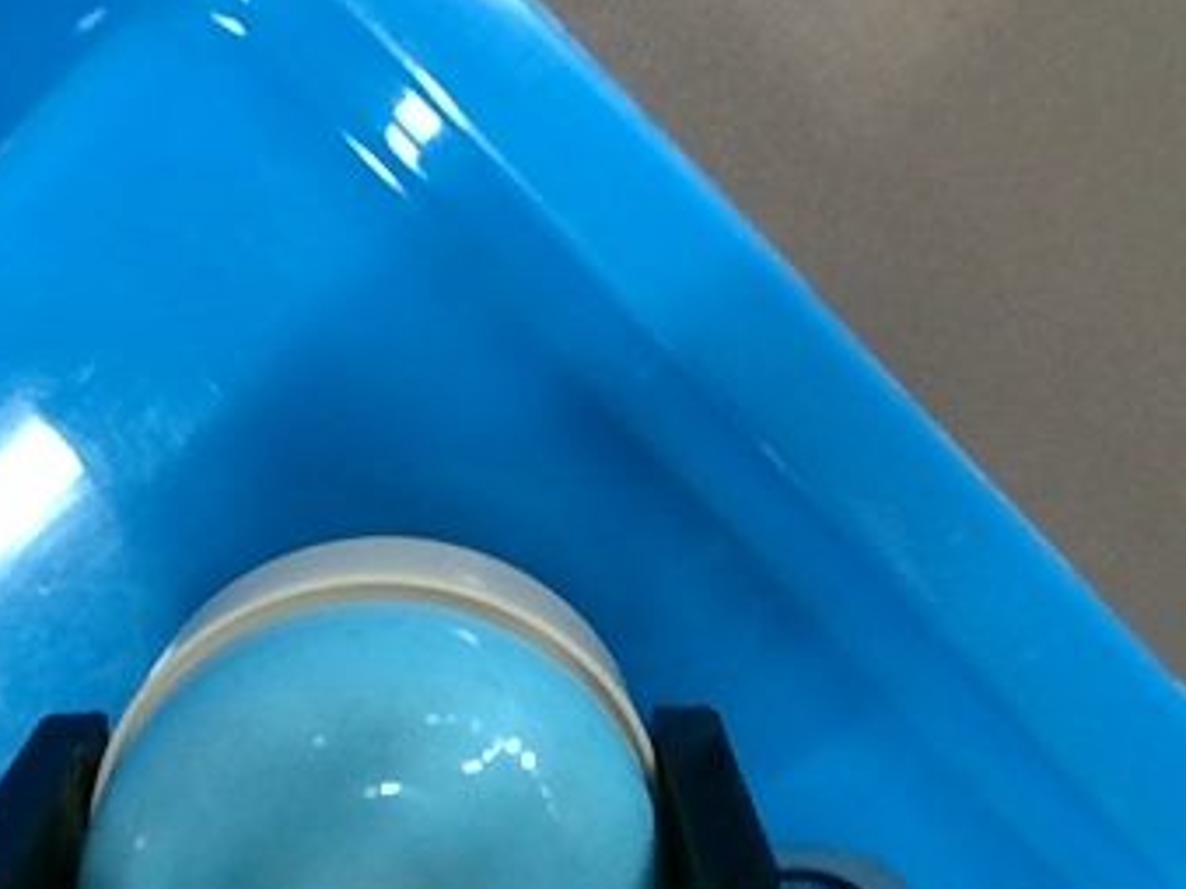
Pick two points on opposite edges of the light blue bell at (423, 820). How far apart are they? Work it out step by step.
True size ≈ 5.3 cm
Edge pixels: (92, 820), (659, 820)
Apparent size = 659 − 92 = 567 px
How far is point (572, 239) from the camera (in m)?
0.14
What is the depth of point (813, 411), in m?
0.14
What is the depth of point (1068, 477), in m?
0.17
